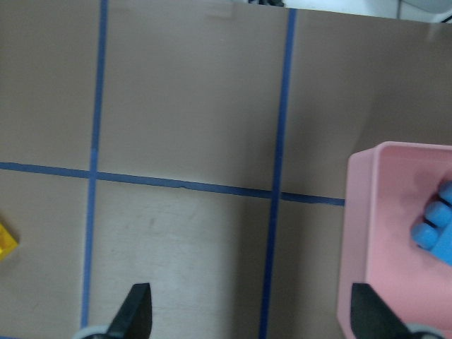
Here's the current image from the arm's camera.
Question: If the hand keeps moving straight where it points, how far until the fingertips are level with the block at (8, 244)? A rough figure will do. Tell me briefly.
Answer: Around 26 centimetres forward.

Question: does the tool need to go right to center on the block at (8, 244)
Reply YES or NO.
Answer: NO.

